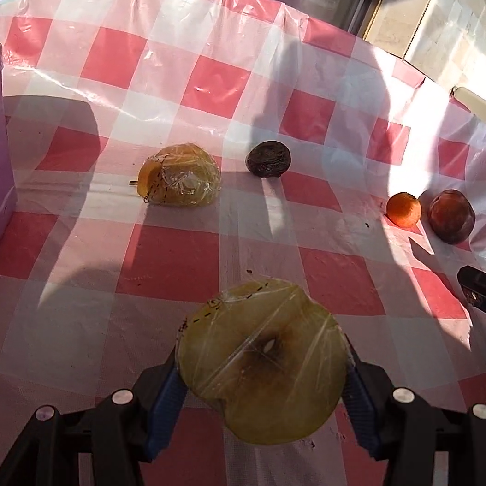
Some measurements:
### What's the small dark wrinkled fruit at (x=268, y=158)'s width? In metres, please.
About 0.040 m.

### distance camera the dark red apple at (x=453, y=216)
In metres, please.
Around 0.270 m.

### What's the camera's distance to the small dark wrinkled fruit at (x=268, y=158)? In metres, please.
The camera is 0.234 m from the small dark wrinkled fruit at (x=268, y=158).

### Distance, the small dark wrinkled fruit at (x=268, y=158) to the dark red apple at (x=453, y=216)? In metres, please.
Around 0.218 m.

